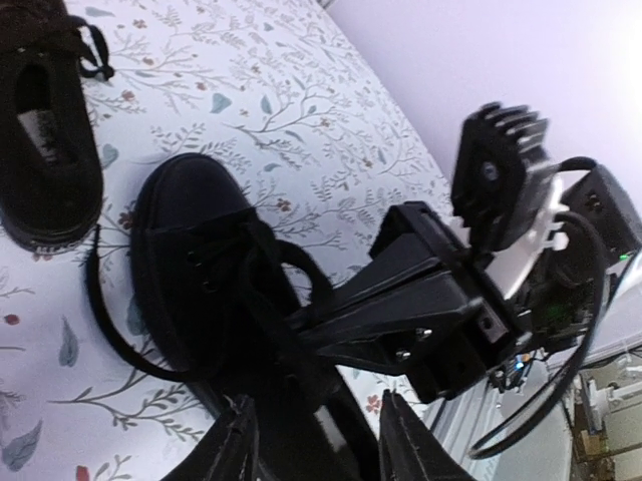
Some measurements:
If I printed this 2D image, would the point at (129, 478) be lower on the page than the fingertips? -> yes
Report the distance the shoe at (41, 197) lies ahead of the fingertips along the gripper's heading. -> approximately 5.6 centimetres
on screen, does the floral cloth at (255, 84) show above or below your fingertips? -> above
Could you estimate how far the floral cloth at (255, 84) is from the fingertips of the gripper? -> approximately 33.6 centimetres
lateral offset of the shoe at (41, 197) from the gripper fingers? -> 13.0 centimetres left
